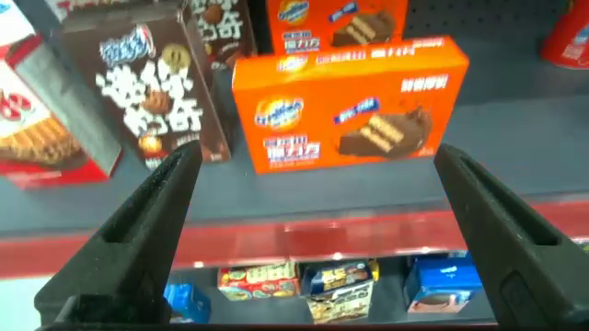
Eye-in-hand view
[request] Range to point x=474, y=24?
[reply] Point x=474, y=24 sits about 17.1 inches away.
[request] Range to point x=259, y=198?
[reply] Point x=259, y=198 sits about 11.1 inches away.
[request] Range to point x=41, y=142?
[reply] Point x=41, y=142 sits about 10.8 inches away.
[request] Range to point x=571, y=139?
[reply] Point x=571, y=139 sits about 11.6 inches away.
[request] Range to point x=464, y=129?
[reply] Point x=464, y=129 sits about 12.4 inches away.
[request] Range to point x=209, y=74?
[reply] Point x=209, y=74 sits about 10.2 inches away.
